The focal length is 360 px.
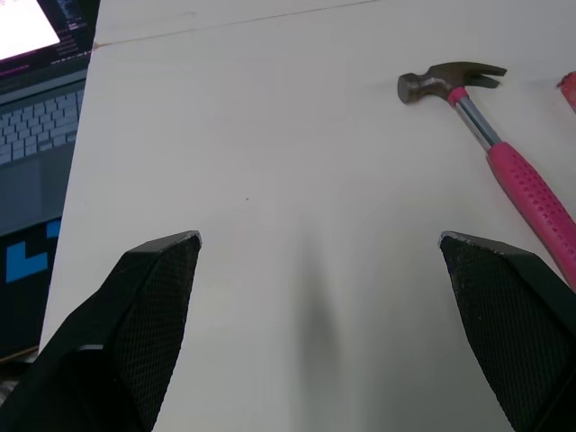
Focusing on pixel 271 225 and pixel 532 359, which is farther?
pixel 271 225

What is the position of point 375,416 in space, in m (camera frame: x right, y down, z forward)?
(0.039, 0.093, 0.161)

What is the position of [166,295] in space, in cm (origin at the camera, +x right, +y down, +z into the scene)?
(-2.6, 1.7, 7.5)

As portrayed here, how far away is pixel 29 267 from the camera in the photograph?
435 millimetres

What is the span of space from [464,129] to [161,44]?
0.895 feet

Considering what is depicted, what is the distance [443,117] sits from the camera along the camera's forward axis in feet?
0.814

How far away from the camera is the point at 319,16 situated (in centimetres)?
32.3

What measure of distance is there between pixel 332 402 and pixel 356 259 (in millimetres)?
74

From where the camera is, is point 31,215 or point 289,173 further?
point 31,215

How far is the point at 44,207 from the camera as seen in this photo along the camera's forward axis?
1.455 feet

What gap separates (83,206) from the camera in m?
0.243

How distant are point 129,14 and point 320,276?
13.24 inches

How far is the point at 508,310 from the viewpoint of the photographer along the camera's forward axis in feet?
0.231

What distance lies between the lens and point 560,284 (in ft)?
0.212

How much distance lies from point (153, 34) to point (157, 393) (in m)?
0.351

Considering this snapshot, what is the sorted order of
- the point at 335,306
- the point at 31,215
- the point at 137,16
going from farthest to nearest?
the point at 31,215 → the point at 137,16 → the point at 335,306

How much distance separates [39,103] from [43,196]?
0.161 meters

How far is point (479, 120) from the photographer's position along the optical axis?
23.6 centimetres

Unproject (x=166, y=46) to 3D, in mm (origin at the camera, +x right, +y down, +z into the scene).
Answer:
(-115, -155, 324)

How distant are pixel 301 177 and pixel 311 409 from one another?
0.133 metres

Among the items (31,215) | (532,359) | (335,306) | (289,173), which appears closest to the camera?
(532,359)

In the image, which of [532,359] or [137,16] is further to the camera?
[137,16]

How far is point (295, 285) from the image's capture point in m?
0.196
